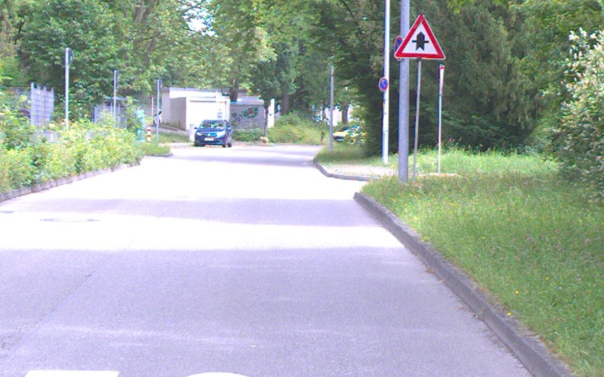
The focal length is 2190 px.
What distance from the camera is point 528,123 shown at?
69833 millimetres

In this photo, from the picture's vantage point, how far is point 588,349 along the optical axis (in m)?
11.7

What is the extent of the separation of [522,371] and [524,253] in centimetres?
514

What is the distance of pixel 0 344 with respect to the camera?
13.4 meters

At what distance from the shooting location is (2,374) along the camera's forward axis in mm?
12079

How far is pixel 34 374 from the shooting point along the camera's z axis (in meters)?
12.2

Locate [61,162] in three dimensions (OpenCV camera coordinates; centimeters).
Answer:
(-414, -45, 3786)

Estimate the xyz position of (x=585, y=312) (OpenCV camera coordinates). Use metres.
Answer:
(1.68, 0.73, 13.08)

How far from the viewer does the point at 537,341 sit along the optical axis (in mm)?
12921

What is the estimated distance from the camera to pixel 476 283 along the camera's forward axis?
1735 centimetres

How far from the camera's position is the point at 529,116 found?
227ft

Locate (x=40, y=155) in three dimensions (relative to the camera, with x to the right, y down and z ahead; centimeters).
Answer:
(-432, -54, 3633)

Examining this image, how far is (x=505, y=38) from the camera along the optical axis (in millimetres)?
68507
